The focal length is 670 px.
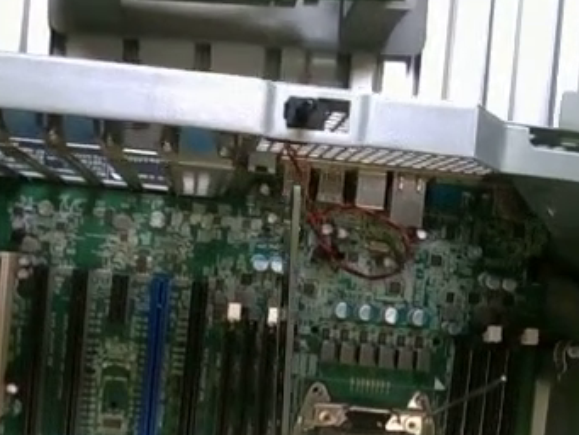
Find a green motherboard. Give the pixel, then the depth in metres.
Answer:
(121, 240), 0.345 metres

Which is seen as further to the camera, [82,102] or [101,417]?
[101,417]

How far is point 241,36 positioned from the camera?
38.1cm

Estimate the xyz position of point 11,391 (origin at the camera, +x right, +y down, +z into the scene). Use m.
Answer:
(-0.142, 0.088, 0.321)

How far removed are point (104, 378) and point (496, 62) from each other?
282 millimetres

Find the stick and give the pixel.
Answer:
(286, 396)

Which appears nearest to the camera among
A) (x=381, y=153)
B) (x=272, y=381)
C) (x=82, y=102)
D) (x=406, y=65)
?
(x=82, y=102)

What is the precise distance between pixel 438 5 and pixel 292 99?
8.90 inches

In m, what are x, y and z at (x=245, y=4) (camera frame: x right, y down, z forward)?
(-0.024, -0.110, 0.363)

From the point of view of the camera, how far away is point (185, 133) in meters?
0.228

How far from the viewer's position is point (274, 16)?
378 mm

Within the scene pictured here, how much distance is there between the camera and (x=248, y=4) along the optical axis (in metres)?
0.363

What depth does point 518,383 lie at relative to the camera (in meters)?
0.368

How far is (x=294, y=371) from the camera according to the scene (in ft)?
1.152

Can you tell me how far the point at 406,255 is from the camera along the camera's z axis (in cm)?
36.5

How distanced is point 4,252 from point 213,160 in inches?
5.71

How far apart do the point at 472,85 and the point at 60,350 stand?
10.74 inches

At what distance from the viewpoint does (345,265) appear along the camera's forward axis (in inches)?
14.12

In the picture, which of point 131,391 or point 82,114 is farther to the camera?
point 131,391
